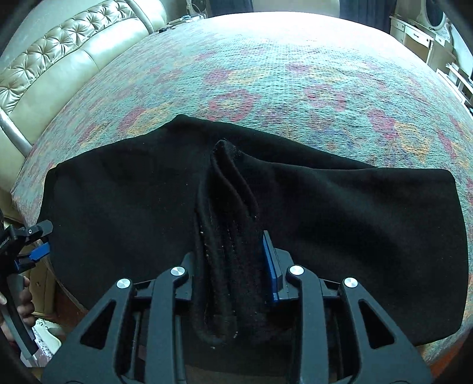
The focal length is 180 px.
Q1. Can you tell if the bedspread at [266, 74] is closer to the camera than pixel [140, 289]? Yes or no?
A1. No

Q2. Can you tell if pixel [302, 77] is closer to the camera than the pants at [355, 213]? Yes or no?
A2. No

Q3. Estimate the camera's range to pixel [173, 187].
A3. ~15.9 centimeters

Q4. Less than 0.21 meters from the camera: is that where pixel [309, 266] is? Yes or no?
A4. Yes

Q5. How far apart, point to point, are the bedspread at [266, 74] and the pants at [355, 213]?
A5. ~27.4 centimeters

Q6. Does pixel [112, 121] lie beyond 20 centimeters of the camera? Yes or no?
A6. Yes

